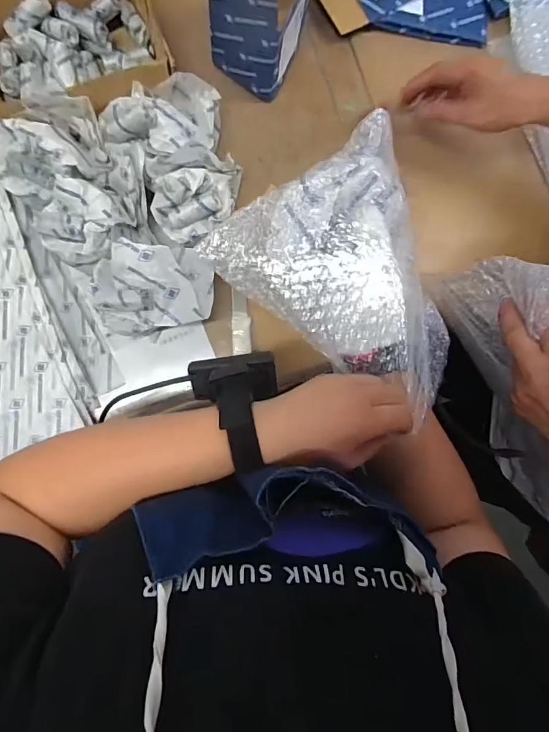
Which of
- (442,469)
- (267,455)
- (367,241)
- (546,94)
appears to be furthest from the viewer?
(546,94)

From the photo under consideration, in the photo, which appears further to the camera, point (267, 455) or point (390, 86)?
point (390, 86)

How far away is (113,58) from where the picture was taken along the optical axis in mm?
513

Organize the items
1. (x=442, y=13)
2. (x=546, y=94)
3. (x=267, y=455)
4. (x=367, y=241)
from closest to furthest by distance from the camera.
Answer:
(x=267, y=455) → (x=367, y=241) → (x=546, y=94) → (x=442, y=13)

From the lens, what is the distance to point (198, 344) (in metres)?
0.54

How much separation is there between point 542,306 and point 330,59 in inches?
17.49

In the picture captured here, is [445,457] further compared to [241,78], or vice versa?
[241,78]

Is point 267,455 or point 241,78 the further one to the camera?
point 241,78

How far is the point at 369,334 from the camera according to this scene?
34.2 cm

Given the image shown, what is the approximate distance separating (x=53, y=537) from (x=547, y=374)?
381 mm

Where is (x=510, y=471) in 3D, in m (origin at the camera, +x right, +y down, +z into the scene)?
(0.318, 0.142, 0.578)

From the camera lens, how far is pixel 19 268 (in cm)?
50.1

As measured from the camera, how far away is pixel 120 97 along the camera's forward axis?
482 millimetres

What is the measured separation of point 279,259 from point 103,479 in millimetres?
209

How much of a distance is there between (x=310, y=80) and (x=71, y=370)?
0.49 metres

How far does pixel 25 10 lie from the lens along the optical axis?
48.4 centimetres

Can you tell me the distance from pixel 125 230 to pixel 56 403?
0.707ft

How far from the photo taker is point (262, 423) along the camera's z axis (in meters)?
0.30

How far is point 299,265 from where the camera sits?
1.101 feet

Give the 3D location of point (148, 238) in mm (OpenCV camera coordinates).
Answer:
(-152, -153, 517)

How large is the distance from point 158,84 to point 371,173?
30.6cm

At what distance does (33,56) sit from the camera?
485 mm

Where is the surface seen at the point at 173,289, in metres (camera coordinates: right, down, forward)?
(-0.107, -0.081, 0.455)
